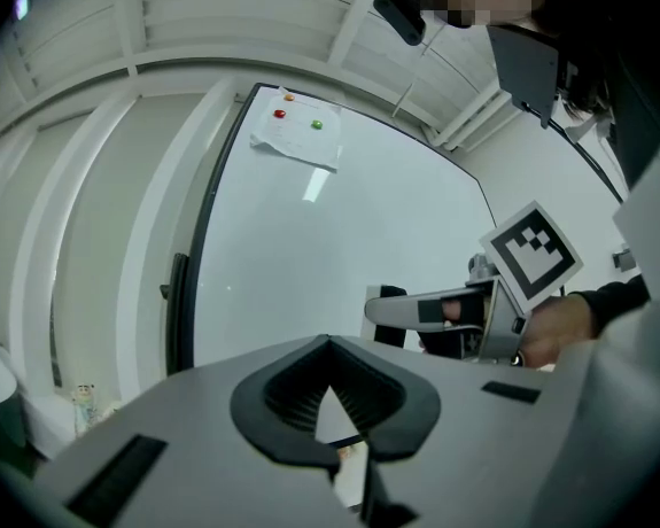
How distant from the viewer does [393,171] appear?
0.448 meters

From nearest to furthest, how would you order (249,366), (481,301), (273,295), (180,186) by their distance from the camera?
(249,366) < (481,301) < (273,295) < (180,186)

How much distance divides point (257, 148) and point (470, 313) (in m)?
0.435

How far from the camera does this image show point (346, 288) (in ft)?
0.995

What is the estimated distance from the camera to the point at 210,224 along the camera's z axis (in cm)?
24.2

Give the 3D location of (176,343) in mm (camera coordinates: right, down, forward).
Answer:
(-210, 112, 180)

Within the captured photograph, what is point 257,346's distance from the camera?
0.231 meters

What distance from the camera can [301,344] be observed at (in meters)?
0.095

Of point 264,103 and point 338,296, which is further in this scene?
point 264,103

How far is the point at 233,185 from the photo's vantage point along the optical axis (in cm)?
27.0

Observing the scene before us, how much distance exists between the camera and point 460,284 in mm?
443

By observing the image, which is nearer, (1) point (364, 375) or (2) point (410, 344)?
(1) point (364, 375)

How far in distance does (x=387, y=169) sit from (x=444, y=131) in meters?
1.567

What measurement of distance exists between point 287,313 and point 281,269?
0.071 meters

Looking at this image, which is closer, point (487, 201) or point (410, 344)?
point (410, 344)

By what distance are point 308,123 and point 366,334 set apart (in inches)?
19.85

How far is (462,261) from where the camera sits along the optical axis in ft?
1.550

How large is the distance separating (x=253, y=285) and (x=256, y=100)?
495 millimetres

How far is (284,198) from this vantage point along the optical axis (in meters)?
0.301

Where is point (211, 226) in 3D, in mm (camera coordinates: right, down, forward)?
(-191, -59, 243)

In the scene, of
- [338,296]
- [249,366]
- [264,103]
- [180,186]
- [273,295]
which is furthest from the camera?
[180,186]

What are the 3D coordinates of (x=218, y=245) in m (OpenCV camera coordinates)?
(-0.174, -0.028, 0.242)

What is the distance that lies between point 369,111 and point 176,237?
1.690m
